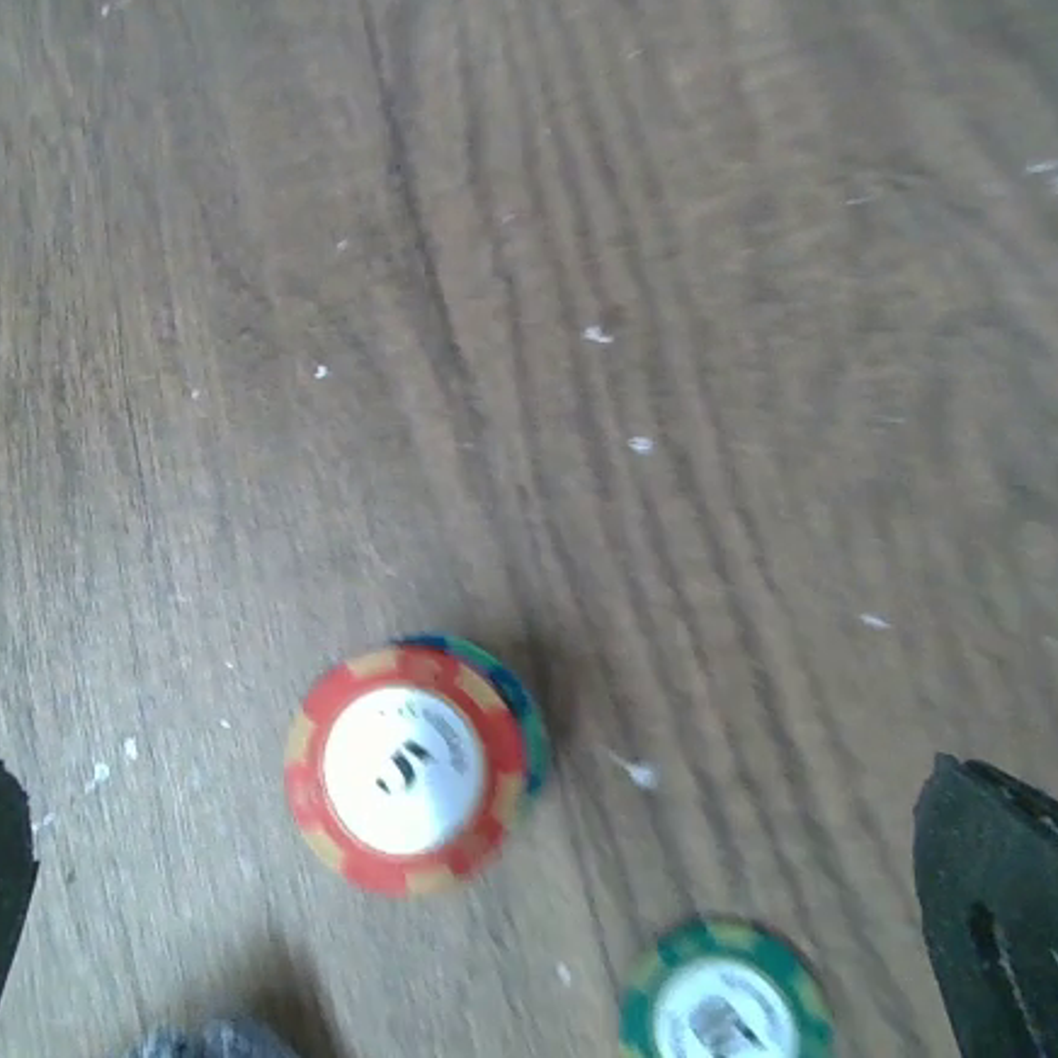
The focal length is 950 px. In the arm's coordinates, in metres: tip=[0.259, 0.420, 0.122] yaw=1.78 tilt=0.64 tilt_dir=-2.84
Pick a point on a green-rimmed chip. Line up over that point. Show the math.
Green-rimmed chip: at (719, 991)
Spot straight below the gripper: (498, 759)
Gap right in the image ≈ 0.041 m
Gap up in the image ≈ -0.047 m
Image right, in the arm's axes = (cos(yaw), sin(yaw)) = (cos(1.78), sin(1.78)) = (-0.208, 0.978)
Image up, in the arm's axes = (-sin(yaw), cos(yaw)) = (-0.978, -0.208)
Move = gap right × image right + gap up × image up = 0.041 × (-0.208, 0.978) + (-0.047) × (-0.978, -0.208) = (0.037, 0.050) m
Goal = tip + move = (0.259, 0.420) + (0.037, 0.050) = (0.296, 0.470) m
Length of the move = √(0.037² + 0.050²) = 0.062 m
Lined up before the move (within 0.02 m)? 0.062 ≥ 0.02, so no
